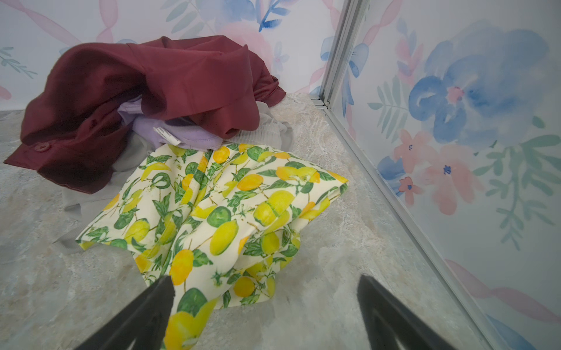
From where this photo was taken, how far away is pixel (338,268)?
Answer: About 24.5 cm.
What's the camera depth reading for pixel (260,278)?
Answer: About 20.3 cm.
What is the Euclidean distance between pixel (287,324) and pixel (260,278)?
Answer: About 5.5 cm.
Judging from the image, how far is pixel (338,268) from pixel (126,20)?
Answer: About 52.4 cm.
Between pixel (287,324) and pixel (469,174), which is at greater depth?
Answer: Pixel (469,174).
